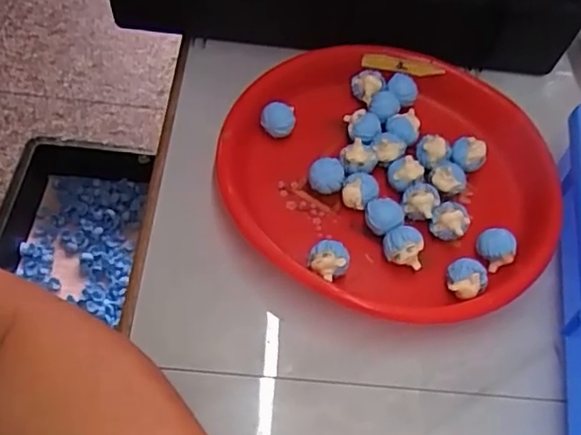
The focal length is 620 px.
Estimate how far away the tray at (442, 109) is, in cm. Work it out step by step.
Endpoints: (215, 178), (560, 180)
True size: about 26.5 cm
Size in the image = sqrt((560 - 215)^2 + (180 - 178)^2) = 345 px
Depth = focal length * true size / size in the image = 620 * 26.5 / 345 = 47.6 cm
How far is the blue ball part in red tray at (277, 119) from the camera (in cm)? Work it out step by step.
Endpoints: (277, 101), (277, 138)
True size: about 3.1 cm
Size in the image = 138 - 101 = 37 px
Depth = focal length * true size / size in the image = 620 * 3.1 / 37 = 51.9 cm
